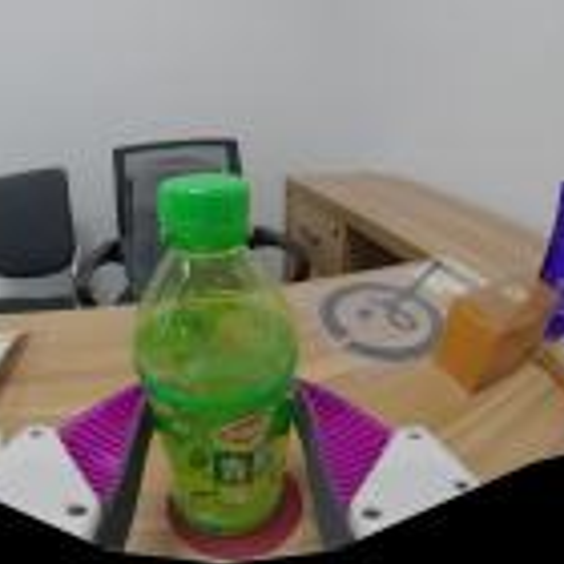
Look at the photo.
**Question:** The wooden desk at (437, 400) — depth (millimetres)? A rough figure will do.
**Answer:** Approximately 286 millimeters.

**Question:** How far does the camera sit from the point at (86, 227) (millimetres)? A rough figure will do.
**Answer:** Close to 1345 millimeters.

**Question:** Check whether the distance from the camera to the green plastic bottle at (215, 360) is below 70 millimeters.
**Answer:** no

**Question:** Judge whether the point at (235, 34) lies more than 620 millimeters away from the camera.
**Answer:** yes

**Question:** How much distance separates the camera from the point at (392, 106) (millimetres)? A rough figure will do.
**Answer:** The camera is 1202 millimeters from the point at (392, 106).

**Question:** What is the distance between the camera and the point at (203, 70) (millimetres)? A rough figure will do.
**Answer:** Around 1244 millimeters.

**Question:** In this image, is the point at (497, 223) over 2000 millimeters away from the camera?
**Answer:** no

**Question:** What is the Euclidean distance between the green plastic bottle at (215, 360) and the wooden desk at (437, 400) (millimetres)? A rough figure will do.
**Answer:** About 260 millimeters, straight-line.

